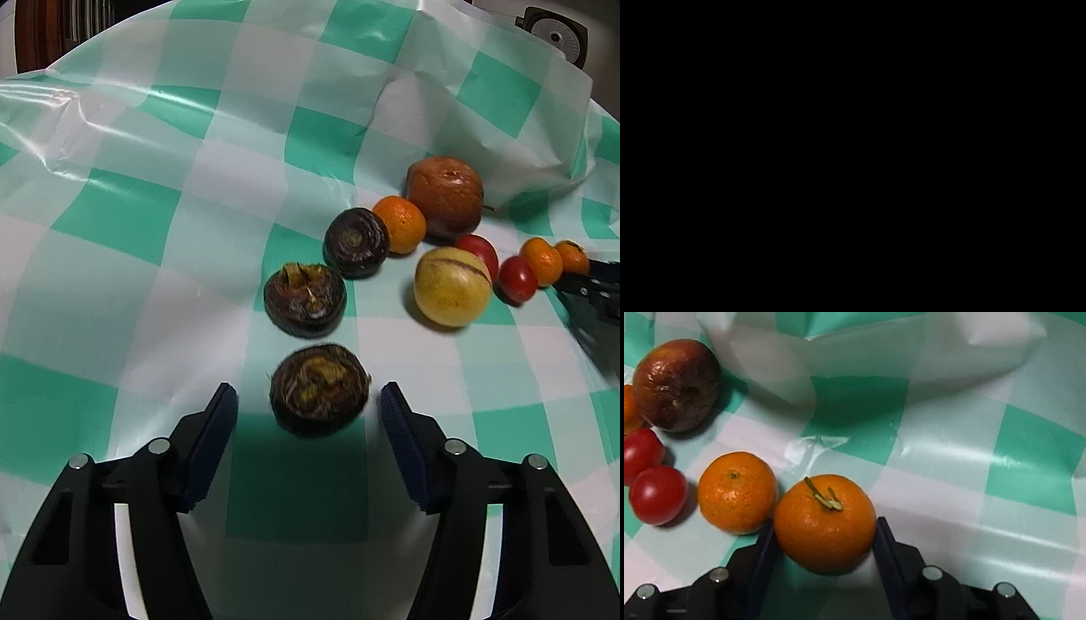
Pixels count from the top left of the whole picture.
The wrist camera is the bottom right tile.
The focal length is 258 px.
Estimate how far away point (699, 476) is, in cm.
14.9
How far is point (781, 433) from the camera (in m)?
0.16
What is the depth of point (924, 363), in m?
0.10
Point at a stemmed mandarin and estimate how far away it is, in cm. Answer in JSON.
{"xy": [824, 521], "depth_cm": 9.7}
